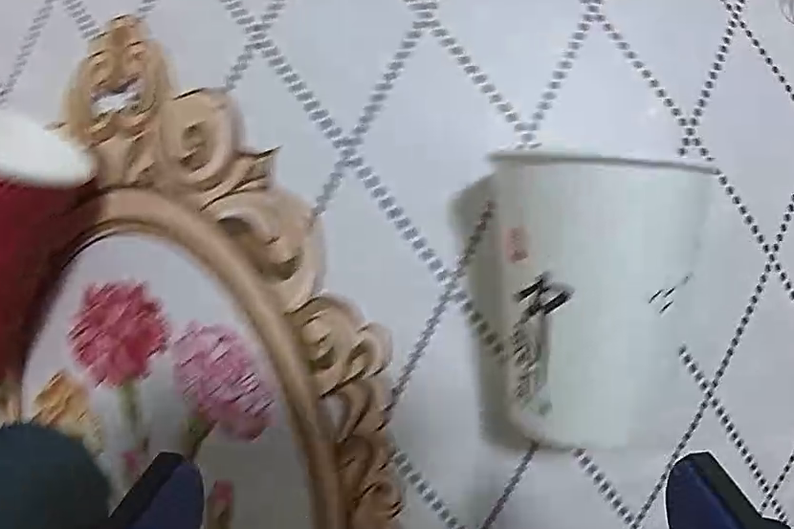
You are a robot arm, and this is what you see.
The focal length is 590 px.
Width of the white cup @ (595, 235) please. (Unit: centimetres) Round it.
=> Maybe 6 cm.
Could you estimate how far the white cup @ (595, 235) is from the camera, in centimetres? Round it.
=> 16 cm.
